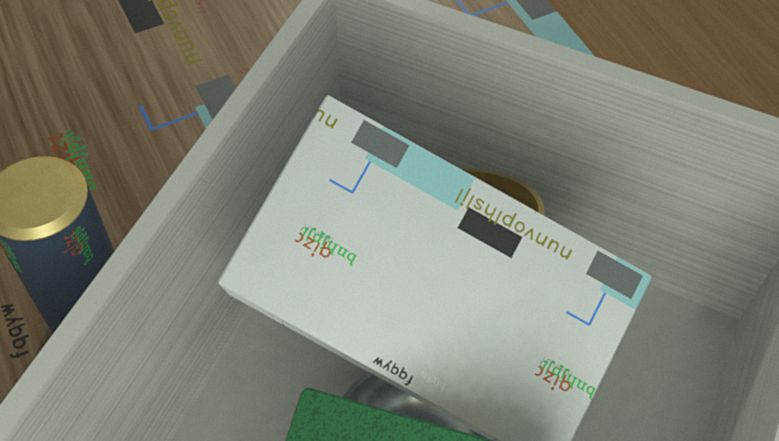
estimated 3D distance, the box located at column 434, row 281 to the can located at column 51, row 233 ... 20.3 centimeters
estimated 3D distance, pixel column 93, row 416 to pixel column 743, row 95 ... 158.6 centimeters
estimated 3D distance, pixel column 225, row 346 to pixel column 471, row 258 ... 22.2 centimeters
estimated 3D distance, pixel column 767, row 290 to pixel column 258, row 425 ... 30.2 centimeters
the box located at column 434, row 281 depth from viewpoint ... 41.7 centimeters
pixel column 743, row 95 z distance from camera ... 178.7 centimeters
